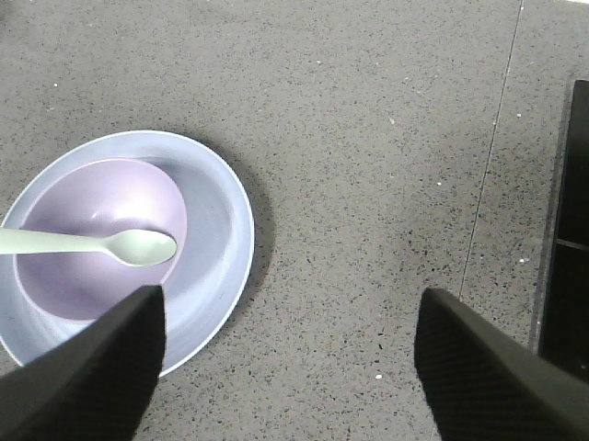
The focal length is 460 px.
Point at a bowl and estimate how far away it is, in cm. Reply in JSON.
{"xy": [105, 197], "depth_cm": 39.3}
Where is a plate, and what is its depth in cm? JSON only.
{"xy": [205, 284], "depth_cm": 37.5}
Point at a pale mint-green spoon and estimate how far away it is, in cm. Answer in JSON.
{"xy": [133, 247], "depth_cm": 37.5}
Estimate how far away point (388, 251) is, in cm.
37.8
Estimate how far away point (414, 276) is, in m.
0.37
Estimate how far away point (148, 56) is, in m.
0.50
